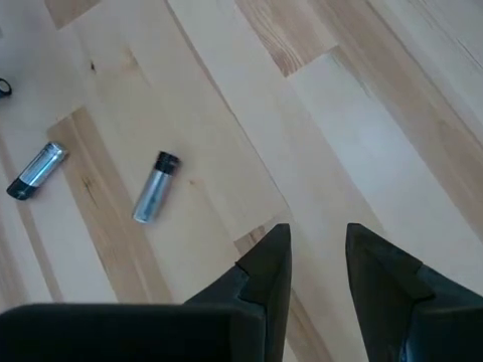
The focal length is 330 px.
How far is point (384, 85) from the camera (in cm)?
21.8
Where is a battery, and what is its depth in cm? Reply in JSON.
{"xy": [53, 152], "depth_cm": 24.2}
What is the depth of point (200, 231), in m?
0.220
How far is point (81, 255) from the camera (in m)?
0.231
